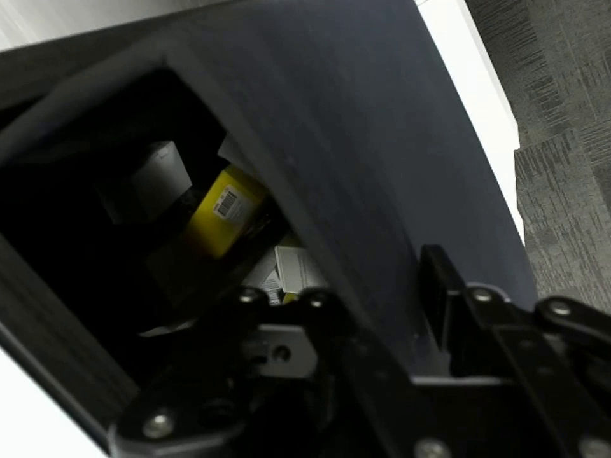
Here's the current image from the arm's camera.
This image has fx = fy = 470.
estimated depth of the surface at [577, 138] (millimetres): 1219
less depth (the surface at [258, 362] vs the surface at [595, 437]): surface at [595, 437]
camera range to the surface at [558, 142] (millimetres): 1238
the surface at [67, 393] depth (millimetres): 125
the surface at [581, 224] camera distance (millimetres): 1327
